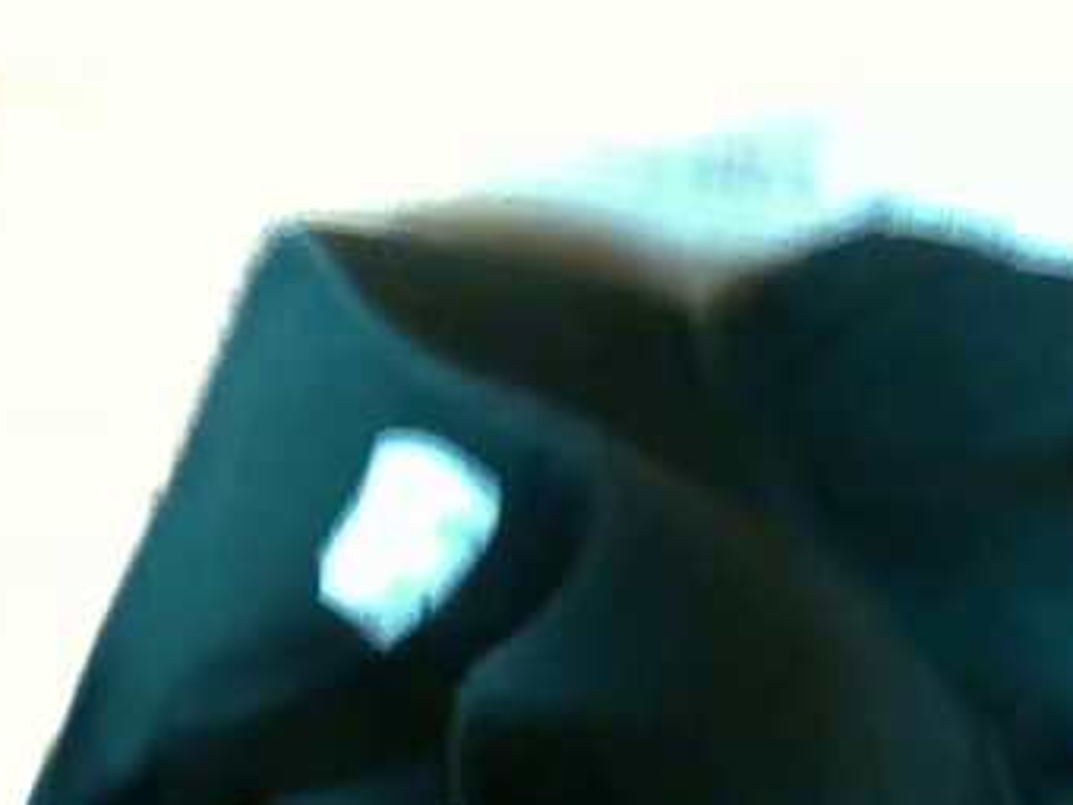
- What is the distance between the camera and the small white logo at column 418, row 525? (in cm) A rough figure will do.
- 19 centimetres.
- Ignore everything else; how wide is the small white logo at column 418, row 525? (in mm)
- 27 millimetres.
